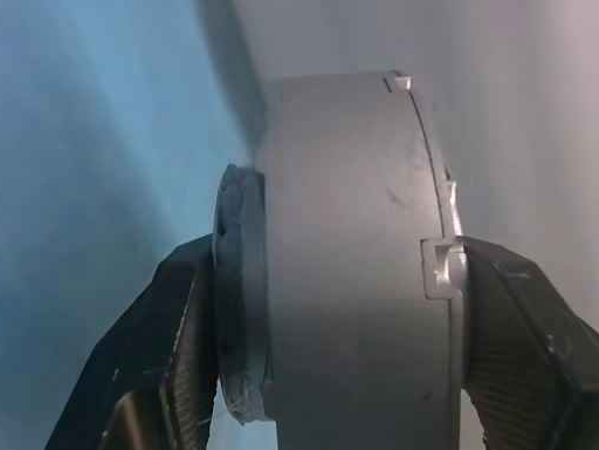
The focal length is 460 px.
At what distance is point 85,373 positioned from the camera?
2.55 inches

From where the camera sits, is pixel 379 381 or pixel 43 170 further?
pixel 43 170

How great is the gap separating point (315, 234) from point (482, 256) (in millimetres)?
31

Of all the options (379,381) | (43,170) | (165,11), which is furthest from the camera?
(165,11)

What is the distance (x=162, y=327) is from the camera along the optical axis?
0.07m

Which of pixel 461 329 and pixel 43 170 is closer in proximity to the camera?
pixel 461 329

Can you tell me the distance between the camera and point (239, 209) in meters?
0.08

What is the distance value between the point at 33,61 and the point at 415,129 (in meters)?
0.13

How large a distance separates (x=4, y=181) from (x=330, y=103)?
92mm

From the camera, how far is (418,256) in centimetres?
7.4

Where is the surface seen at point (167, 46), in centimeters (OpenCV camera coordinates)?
(-8.2, -11.1, 27.7)

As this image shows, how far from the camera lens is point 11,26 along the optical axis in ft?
0.45

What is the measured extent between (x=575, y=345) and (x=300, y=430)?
43 millimetres

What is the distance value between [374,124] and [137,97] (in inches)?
6.42

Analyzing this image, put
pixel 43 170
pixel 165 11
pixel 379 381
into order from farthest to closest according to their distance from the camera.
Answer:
pixel 165 11, pixel 43 170, pixel 379 381

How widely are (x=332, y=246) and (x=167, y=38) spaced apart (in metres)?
0.26

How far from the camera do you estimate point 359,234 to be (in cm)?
7.4

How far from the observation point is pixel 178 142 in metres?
0.25

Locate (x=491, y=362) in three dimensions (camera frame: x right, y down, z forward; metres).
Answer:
(0.032, 0.023, 0.079)

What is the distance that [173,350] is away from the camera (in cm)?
6.6

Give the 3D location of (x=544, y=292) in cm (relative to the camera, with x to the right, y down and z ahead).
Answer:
(3.9, 1.1, 7.4)

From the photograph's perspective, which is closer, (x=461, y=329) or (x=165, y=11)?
(x=461, y=329)

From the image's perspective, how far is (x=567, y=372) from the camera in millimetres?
62
